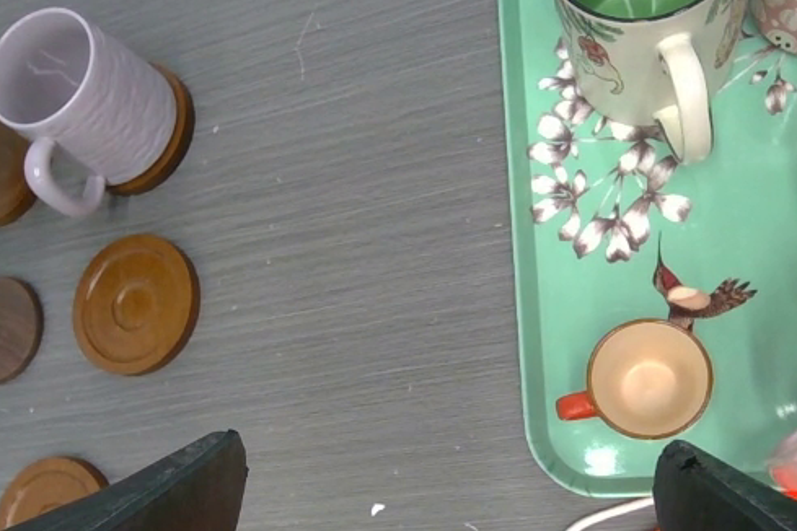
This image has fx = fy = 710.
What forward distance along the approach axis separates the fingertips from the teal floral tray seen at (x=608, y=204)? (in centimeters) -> 28.4 centimeters.
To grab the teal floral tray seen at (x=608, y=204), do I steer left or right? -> Right.
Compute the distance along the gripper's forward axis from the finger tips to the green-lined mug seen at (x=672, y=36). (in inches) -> 10.6 inches.
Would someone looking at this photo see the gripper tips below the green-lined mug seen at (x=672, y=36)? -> Yes.
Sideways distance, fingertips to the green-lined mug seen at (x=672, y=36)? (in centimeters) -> Right by 11.0 centimeters.
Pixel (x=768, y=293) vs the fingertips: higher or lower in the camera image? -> Higher.
